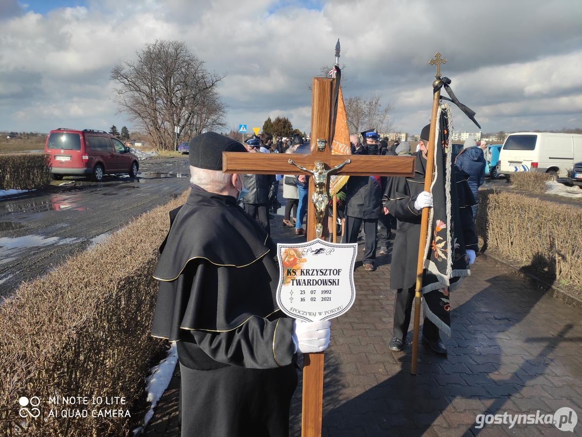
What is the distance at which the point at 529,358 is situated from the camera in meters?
3.74

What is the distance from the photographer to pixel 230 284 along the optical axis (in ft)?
4.80

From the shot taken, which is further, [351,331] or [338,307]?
[351,331]

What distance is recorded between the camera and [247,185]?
6.77 metres

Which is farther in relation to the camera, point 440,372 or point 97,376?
point 440,372

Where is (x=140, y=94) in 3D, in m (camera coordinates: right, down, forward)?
(-18.84, -15.42, 46.28)

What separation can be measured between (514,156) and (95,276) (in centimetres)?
2002

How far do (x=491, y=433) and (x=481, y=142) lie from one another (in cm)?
763

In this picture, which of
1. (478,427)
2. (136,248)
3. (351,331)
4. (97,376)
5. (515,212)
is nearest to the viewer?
(97,376)

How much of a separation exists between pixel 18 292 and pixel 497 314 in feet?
16.7

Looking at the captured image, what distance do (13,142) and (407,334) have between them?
217ft

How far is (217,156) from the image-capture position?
5.47ft

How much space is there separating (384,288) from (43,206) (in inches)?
427

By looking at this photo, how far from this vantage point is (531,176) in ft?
53.5

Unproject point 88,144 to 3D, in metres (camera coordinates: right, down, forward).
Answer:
(-9.11, -3.30, 16.66)

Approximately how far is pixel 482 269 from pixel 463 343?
3.08m

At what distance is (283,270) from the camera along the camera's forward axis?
57.4 inches

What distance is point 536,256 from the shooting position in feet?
20.0

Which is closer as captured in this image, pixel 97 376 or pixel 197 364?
pixel 197 364

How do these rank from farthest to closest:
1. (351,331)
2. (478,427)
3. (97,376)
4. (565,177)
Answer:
(565,177), (351,331), (478,427), (97,376)

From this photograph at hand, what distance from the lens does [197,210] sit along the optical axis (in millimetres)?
1581

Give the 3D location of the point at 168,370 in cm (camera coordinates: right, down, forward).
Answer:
(-107, 133, 325)

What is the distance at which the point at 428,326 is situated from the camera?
3.89m
